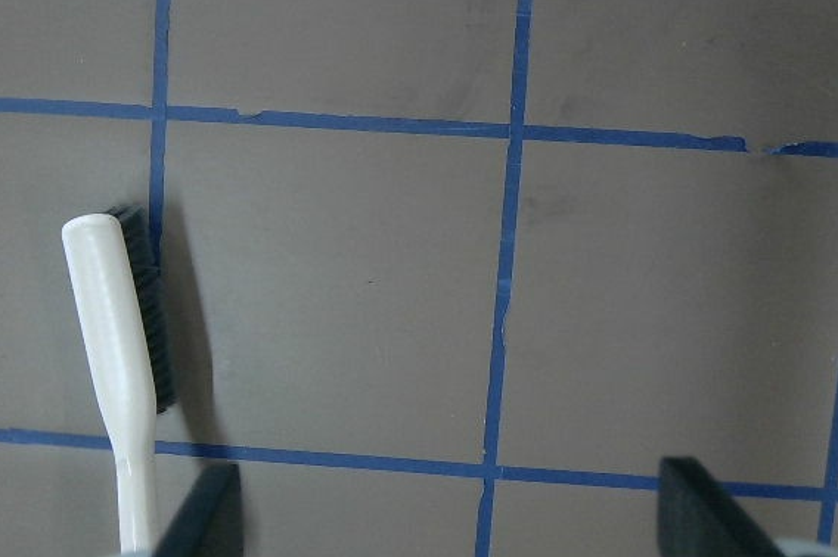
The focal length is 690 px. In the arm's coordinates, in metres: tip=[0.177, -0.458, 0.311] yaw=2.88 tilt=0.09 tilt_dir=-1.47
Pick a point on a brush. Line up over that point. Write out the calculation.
Brush: at (112, 265)
Spot straight below the gripper: (431, 304)
Error right in the picture: about -0.198 m
Error up in the picture: about 0.034 m
Picture right, in the arm's axes = (cos(yaw), sin(yaw)) = (cos(2.88), sin(2.88)) = (-0.966, 0.259)
Picture up, in the arm's axes = (-sin(yaw), cos(yaw)) = (-0.259, -0.966)
Move = error right * picture right + error up * picture up = -0.198 * (-0.966, 0.259) + 0.034 * (-0.259, -0.966) = (0.182, -0.084) m
Target = tip + move = (0.177, -0.458) + (0.182, -0.084) = (0.359, -0.542) m
Length of the move = sqrt(0.182^2 + (-0.084)^2) = 0.200 m
Lined up before moving (within 0.02 m)? 0.200 >= 0.02, so no
